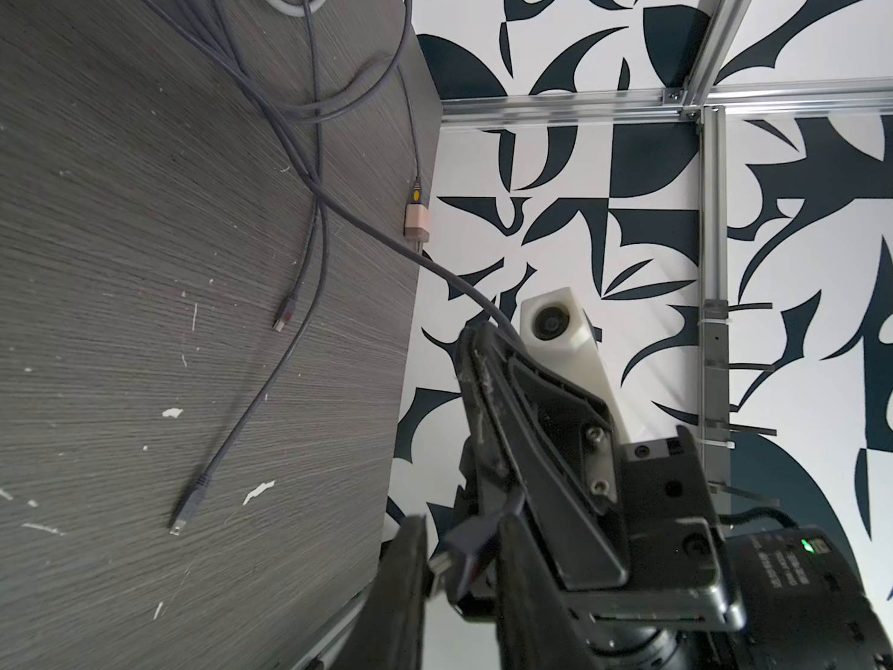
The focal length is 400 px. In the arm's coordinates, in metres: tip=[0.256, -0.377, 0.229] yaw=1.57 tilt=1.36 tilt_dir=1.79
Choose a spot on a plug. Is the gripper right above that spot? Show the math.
Plug: at (193, 497)
Going straight down, the gripper lands: left of the image
Gap right in the image ≈ 0.112 m
Gap up in the image ≈ -0.107 m
Image right, in the arm's axes = (cos(yaw), sin(yaw)) = (cos(1.57), sin(1.57)) = (0.001, 1.000)
Image up, in the arm's axes = (-sin(yaw), cos(yaw)) = (-1.000, 0.001)
Move = gap right × image right + gap up × image up = 0.112 × (0.001, 1.000) + (-0.107) × (-1.000, 0.001) = (0.107, 0.112) m
Target = tip + move = (0.256, -0.377) + (0.107, 0.112) = (0.363, -0.265) m
Length of the move = √(0.107² + 0.112²) = 0.155 m
Lined up (within 0.02 m)? 0.155 ≥ 0.02, so no
